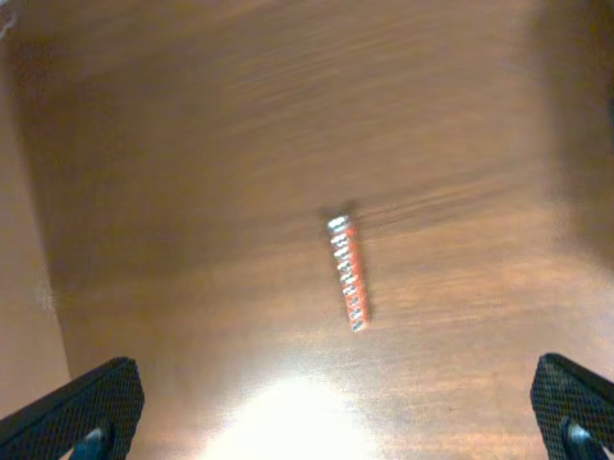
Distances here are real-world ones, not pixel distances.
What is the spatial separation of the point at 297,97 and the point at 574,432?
0.430 m

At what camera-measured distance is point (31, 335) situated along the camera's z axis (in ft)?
1.949

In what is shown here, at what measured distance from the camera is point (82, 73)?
0.570 m

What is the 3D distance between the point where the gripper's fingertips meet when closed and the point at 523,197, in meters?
0.354

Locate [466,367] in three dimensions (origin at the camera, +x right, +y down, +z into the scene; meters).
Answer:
(0.162, 0.140, 0.409)

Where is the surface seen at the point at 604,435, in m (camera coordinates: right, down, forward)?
(0.052, 0.036, 0.067)

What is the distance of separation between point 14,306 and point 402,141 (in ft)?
1.799

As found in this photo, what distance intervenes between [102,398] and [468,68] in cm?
41.3

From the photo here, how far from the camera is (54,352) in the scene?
2.014 feet

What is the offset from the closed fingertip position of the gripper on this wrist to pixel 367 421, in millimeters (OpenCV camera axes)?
(61, 177, 357)

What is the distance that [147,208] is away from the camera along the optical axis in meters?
0.544

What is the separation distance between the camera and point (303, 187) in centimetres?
46.3

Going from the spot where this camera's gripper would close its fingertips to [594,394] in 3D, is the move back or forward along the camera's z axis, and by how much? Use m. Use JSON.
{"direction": "back", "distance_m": 0.025}

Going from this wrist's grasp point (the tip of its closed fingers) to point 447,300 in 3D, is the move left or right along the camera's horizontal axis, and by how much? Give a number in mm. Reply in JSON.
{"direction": "right", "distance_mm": 136}

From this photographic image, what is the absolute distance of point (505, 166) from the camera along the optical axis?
385 millimetres

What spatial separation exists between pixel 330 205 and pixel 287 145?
84 mm

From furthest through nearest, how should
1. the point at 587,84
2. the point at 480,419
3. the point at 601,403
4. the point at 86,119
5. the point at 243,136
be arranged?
the point at 86,119 → the point at 243,136 → the point at 480,419 → the point at 587,84 → the point at 601,403

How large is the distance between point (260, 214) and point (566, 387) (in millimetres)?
422

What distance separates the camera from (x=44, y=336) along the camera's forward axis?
60.7 centimetres

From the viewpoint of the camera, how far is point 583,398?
73 millimetres

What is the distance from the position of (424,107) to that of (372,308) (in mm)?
215

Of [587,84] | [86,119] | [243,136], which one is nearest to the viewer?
[587,84]

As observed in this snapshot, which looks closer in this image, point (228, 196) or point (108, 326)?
point (228, 196)

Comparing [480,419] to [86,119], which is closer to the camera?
[480,419]

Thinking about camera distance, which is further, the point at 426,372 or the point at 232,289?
the point at 232,289

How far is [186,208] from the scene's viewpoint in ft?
1.713

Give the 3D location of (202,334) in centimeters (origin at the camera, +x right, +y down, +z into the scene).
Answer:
(-12.8, 12.9, 52.5)
